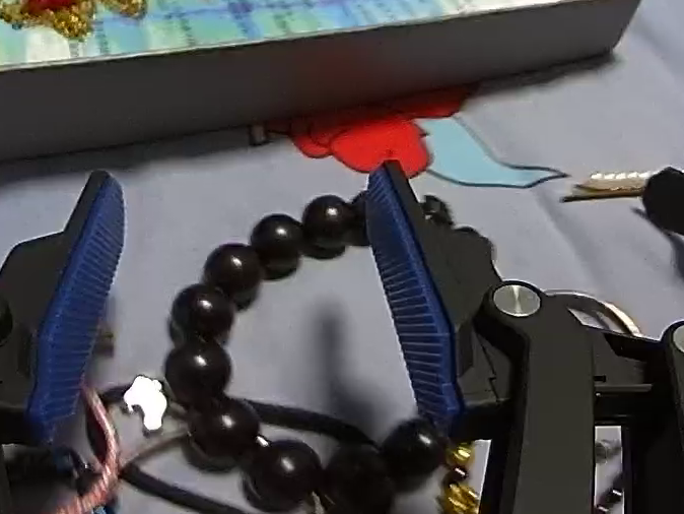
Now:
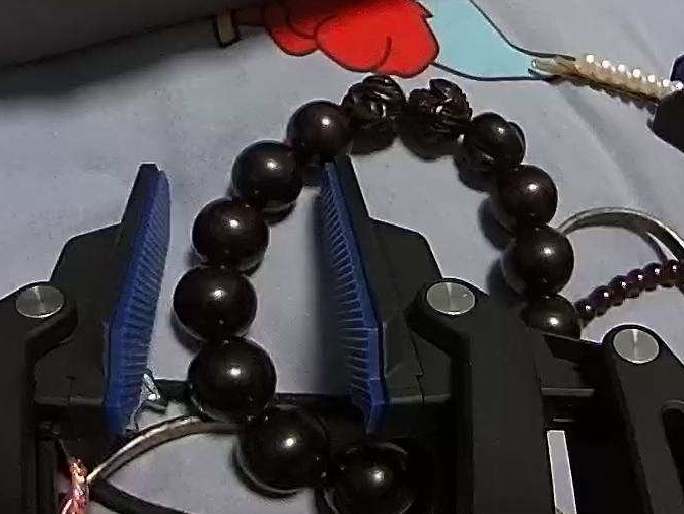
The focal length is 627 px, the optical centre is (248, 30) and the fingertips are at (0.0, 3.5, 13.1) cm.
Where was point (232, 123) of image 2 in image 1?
[260, 203]
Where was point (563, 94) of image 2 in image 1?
[536, 198]
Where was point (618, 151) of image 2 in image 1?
[580, 246]
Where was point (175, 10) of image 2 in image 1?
[219, 117]
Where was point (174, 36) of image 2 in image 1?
[217, 137]
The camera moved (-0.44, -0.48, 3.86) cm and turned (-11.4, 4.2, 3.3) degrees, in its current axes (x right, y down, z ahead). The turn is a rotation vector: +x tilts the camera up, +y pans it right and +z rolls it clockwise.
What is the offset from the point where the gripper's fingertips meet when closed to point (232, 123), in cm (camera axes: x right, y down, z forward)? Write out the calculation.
In image 1: (260, 203)
Lens distortion: too large to triangulate
Estimated depth ≈ 13.1 cm
Right of the camera = (x - centre x) * depth / focal length = (232 - 248) * 13.1 / 627 = -0.3 cm
Down from the camera = (y - centre y) * depth / focal length = (123 - 30) * 13.1 / 627 = 1.9 cm
From the fingertips = (right, down, depth) - fingertips = (-0.3, 1.9, 13.1) - (0.0, 3.5, 13.1) = (-0.3, -1.6, 0.0) cm
Would closing now pinch that exact spot? maybe
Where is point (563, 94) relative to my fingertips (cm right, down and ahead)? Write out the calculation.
In image 1: (536, 198)
Lens distortion: noticeable, but triangulation still works here
With the camera's turn undone = (536, 198) rotated by (11.4, -4.2, -3.3) degrees = (480, 52)
Shift in x = 480 - 563 = -83 px
Pixels from centre = 480 - 248 = 232 px
Depth = (focal length * move right - pixels from centre * move ahead) / shift = (627 * (-0.44) - 232 * 3.86) / (-83) = (-275.88 - 895.52) / (-83) = -1171.4 / (-83) = 14.1 cm
Right of the camera ≈ 7.8 cm
Down from the camera ≈ 1.6 cm
From the fingertips = (right, down, depth) - fingertips = (7.8, 1.6, 14.1) - (0.0, 3.5, 13.1) = (7.8, -1.9, 1.0) cm
Would closing now pinch that exact spot? no
